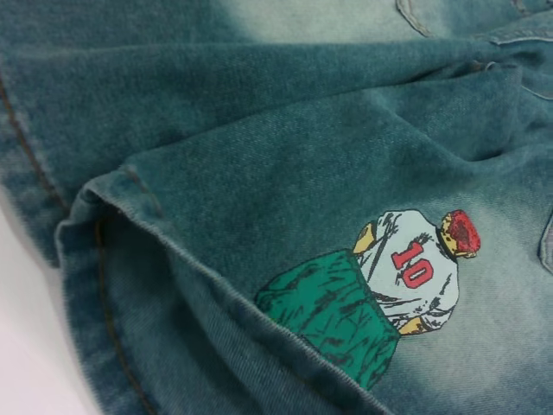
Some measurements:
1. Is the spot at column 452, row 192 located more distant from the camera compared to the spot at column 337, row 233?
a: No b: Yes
b
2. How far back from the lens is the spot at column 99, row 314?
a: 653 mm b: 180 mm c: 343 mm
b
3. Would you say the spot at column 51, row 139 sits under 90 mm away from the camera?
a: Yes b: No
b
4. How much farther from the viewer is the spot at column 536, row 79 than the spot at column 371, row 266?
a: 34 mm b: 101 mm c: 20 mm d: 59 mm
b
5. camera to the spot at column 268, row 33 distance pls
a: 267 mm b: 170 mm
a
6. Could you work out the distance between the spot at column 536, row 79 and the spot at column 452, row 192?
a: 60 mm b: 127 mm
b
